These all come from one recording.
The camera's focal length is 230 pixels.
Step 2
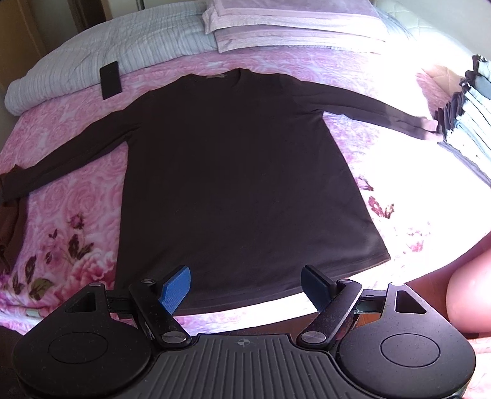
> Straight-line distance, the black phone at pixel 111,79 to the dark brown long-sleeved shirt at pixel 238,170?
My estimate is 57.7cm.
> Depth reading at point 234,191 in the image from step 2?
40.1cm or so.
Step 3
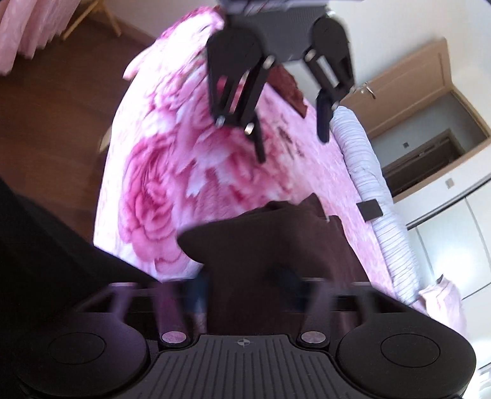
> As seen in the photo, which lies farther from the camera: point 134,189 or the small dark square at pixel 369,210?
Looks like the small dark square at pixel 369,210.
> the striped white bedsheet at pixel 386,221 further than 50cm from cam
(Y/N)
Y
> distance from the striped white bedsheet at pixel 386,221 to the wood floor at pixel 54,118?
It's about 130.5cm.
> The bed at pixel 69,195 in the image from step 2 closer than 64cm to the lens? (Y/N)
Y
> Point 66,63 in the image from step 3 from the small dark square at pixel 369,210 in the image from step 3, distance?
Just about 143.9cm.
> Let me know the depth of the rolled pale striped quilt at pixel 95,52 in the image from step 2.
Maybe 60.1cm.
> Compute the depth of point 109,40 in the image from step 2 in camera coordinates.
Maybe 62.6cm.
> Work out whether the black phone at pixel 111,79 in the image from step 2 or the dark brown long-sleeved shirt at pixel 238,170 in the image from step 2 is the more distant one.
I think the black phone.
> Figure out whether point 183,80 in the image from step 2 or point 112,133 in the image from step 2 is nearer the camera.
That's point 112,133 in the image from step 2.
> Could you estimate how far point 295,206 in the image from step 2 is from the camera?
Looks like 38.9cm.
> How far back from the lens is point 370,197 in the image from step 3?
Maybe 83.3cm.
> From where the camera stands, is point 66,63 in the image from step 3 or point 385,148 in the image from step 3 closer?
The closer one is point 66,63 in the image from step 3.
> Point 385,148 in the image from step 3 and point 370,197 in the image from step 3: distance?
approx 278.6cm
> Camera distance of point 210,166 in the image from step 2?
Maybe 42.7cm.
